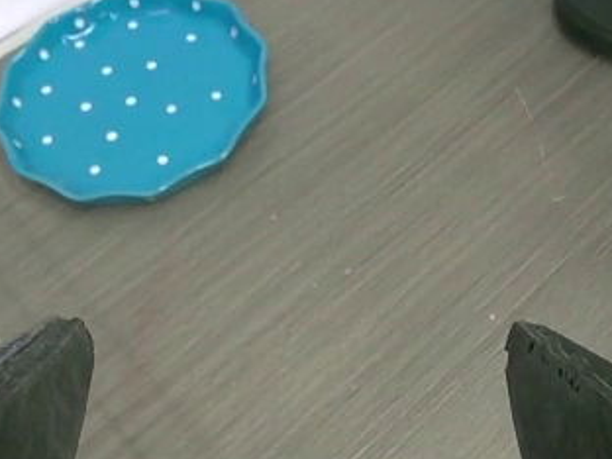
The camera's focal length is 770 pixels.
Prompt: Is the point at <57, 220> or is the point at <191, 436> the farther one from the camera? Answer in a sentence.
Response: It would be the point at <57, 220>.

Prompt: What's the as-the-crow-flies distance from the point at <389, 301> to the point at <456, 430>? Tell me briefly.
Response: Best guess: 8.7 centimeters.

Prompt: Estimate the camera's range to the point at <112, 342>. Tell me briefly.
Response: Looks like 46.6 centimeters.

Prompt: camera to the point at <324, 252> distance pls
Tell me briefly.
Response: Roughly 48.6 centimeters from the viewpoint.

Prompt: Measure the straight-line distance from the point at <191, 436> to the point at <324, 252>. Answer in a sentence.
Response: It's about 13.9 centimeters.

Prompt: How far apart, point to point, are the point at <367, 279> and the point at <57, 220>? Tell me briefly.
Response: Around 21.2 centimeters, point to point.

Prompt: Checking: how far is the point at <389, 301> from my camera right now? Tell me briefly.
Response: 46.4 centimeters.

